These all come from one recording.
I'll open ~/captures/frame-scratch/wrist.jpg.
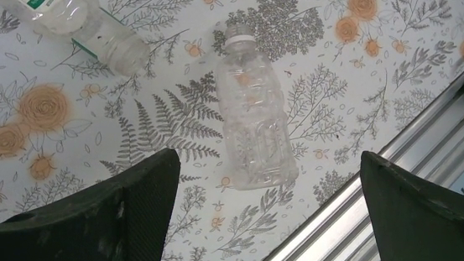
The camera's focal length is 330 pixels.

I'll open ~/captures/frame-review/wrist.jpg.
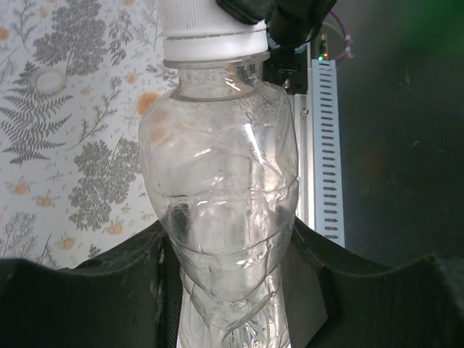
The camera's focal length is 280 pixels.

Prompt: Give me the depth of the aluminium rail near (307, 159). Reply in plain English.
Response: Estimated at 40.6 cm.

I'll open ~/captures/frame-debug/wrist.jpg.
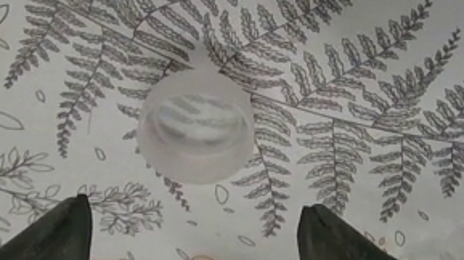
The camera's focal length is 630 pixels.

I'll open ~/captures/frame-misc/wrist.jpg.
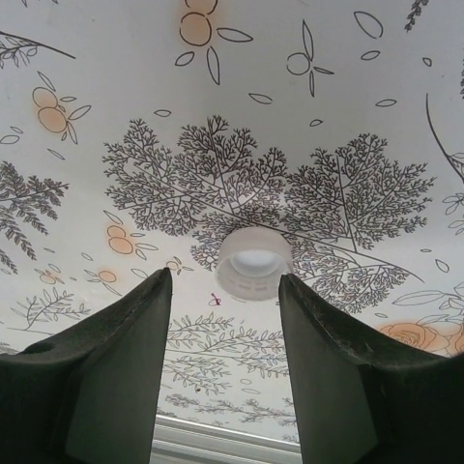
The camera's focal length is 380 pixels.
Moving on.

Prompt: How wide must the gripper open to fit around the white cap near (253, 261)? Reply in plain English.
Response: I'd say 3.1 cm.

